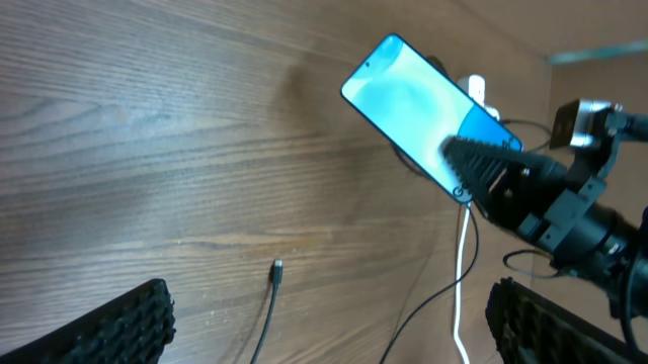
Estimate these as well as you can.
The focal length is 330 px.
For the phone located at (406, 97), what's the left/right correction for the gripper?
The TCP must translate sideways to align with the phone located at (406, 97), by 2.9 inches to the right.
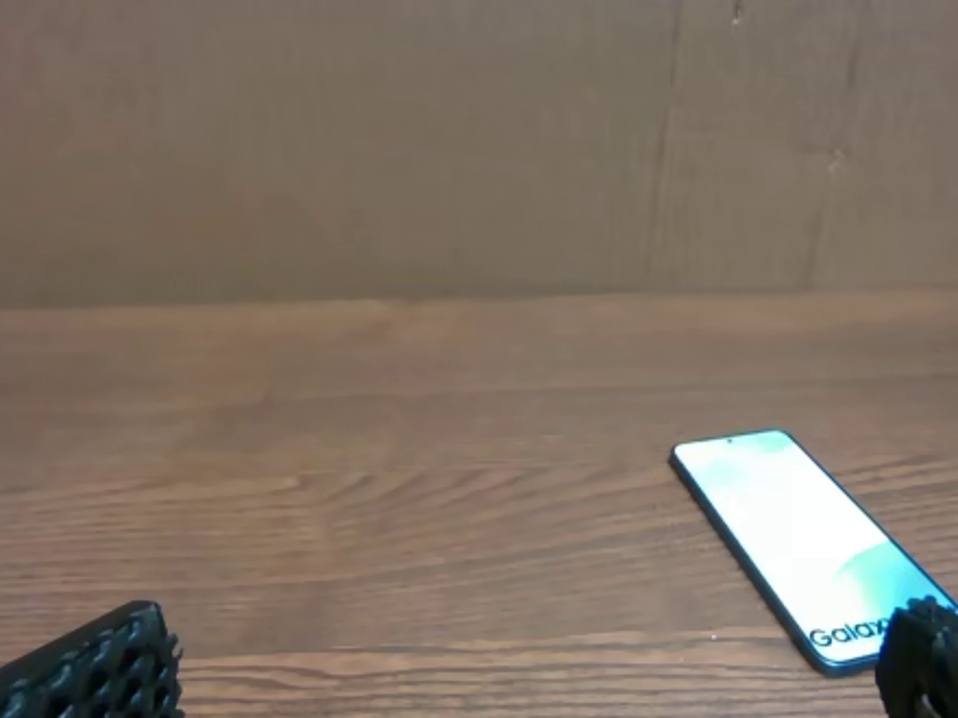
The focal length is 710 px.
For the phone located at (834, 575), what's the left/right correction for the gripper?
The TCP must translate sideways to align with the phone located at (834, 575), by 5.7 inches to the right.
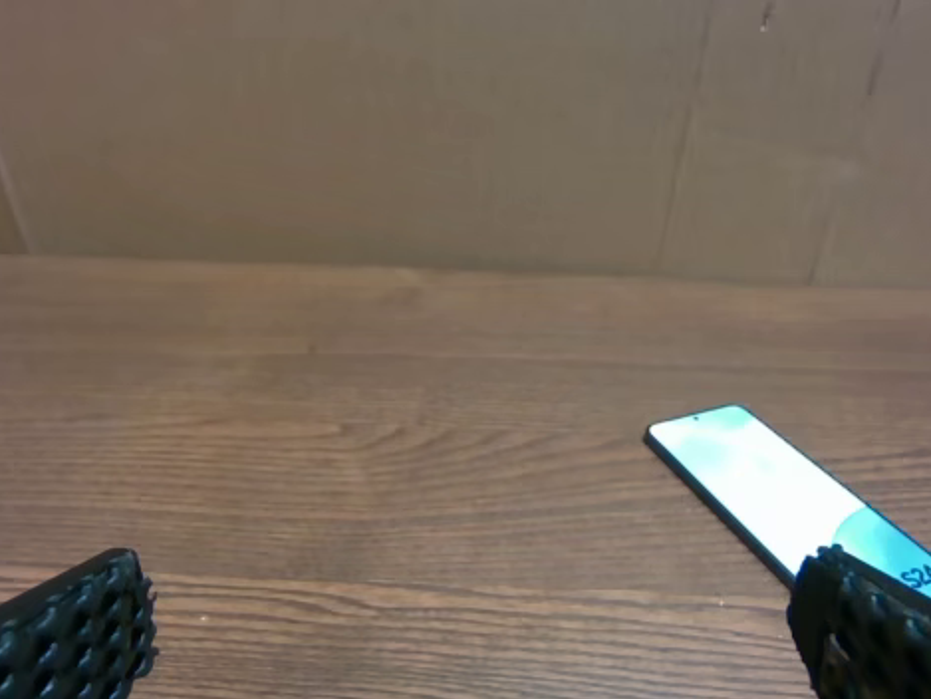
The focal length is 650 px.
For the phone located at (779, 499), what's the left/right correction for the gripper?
The TCP must translate sideways to align with the phone located at (779, 499), by 6.7 inches to the right.
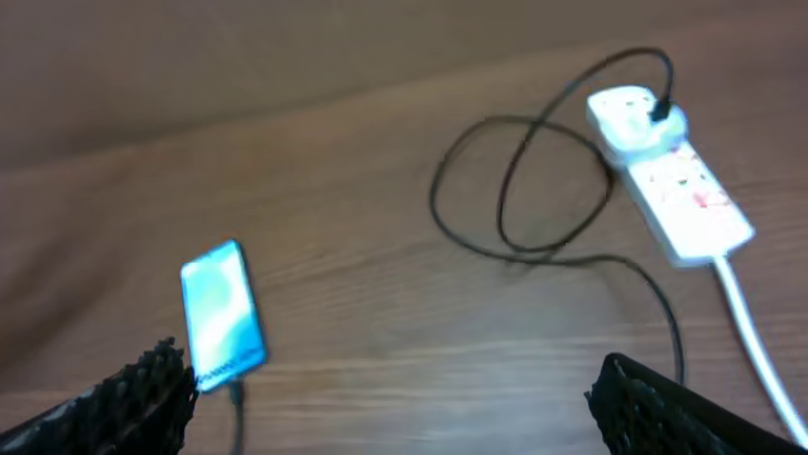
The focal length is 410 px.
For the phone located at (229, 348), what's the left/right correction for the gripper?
The TCP must translate sideways to align with the phone located at (229, 348), by 6.8 inches to the left.
